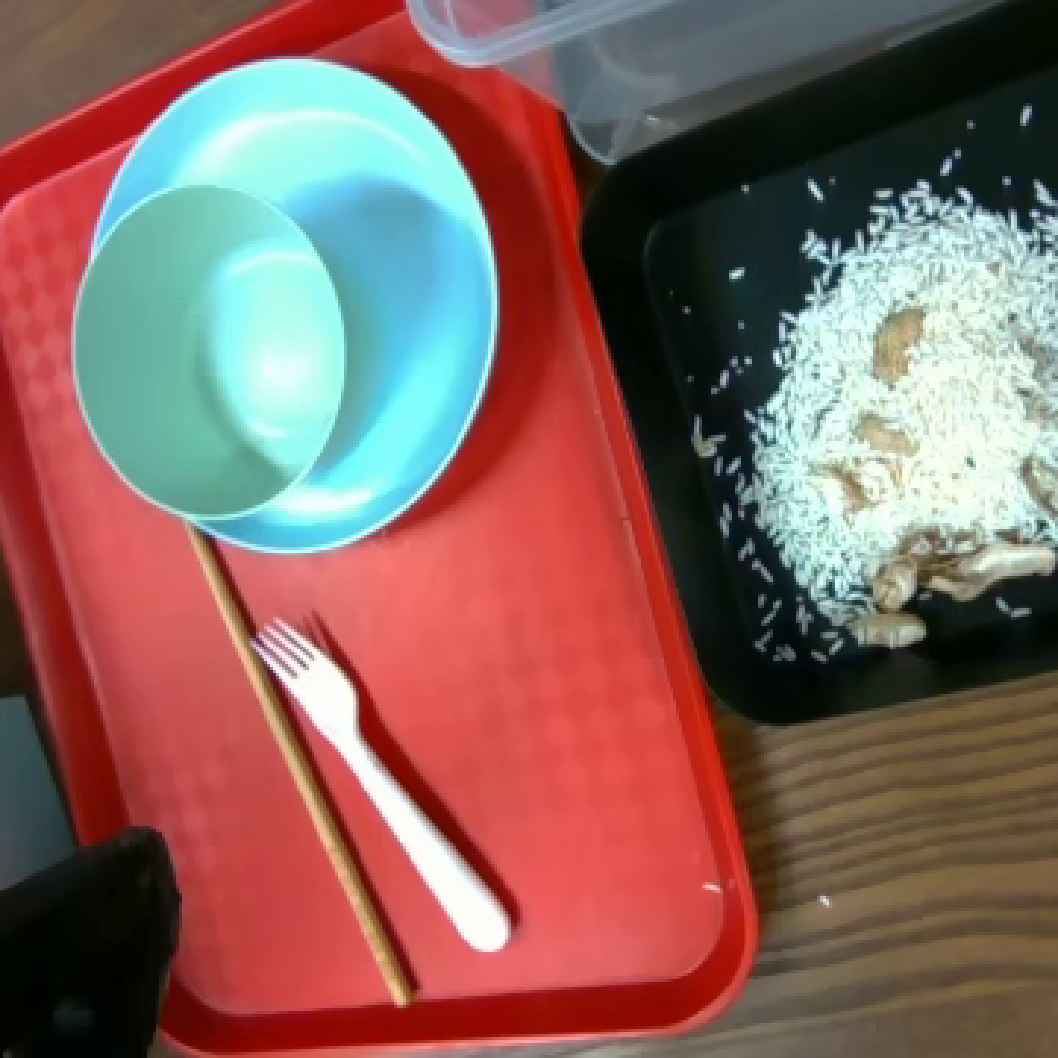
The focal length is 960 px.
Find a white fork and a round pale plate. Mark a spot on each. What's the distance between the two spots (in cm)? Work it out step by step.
White fork: pixel (292, 656), depth ≈ 39.5 cm
Round pale plate: pixel (292, 130), depth ≈ 36.6 cm
Gap across the image ≈ 20.7 cm
Depth gap = 39.5 - 36.6 = 2.9 cm
Total distance = sqrt(gap across the image^2 + depth gap^2) = sqrt(20.7^2 + 2.9^2) = 20.9 cm
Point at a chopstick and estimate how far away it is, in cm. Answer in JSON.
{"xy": [201, 542], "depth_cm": 40.4}
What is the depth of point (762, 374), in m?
0.33
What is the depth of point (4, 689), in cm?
45.2
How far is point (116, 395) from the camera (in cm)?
36.6
